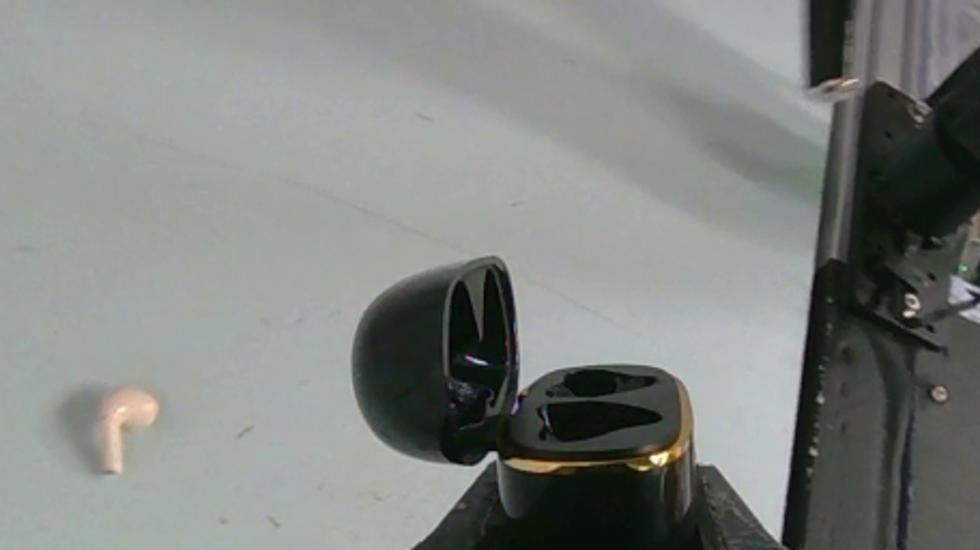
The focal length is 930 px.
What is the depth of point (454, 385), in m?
0.102
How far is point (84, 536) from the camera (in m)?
0.317
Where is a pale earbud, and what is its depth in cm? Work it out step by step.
Location: (127, 407)
Edges: (101, 452), (142, 389)
Size in the image = sqrt((142 - 101)^2 + (452 - 389)^2) = 75 px
True size: about 2.6 cm
Depth = focal length * true size / size in the image = 930 * 2.6 / 75 = 32.2 cm
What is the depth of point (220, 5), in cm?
43.5
